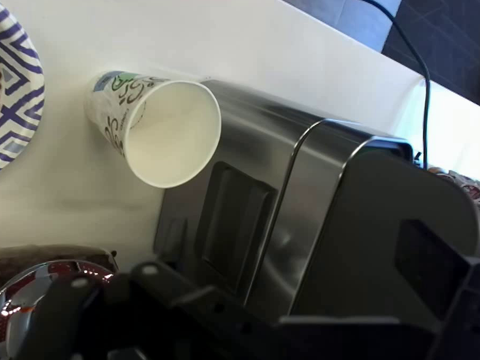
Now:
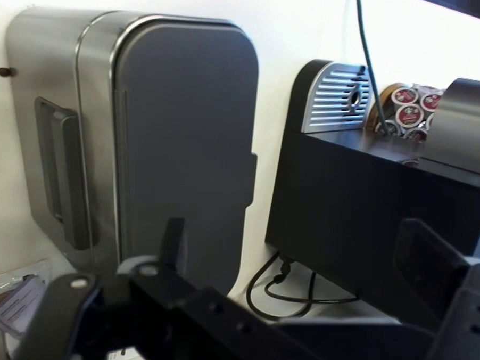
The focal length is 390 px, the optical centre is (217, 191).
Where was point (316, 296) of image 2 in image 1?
hidden
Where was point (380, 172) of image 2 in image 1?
hidden
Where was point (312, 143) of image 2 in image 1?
hidden
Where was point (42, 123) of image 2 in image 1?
[221, 184]
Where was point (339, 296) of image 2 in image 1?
hidden
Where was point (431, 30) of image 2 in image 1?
[470, 126]
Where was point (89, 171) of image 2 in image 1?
[274, 236]
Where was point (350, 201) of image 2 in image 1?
hidden
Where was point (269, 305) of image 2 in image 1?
hidden
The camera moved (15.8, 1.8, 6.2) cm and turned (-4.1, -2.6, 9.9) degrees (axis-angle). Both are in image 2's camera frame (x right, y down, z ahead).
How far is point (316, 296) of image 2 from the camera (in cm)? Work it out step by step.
Same point in image 1: hidden, so can't triangulate
Depth by eye ≈ 82.0 cm
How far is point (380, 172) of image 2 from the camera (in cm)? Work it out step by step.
Same point in image 1: hidden, so can't triangulate
Depth by eye ≈ 56.4 cm
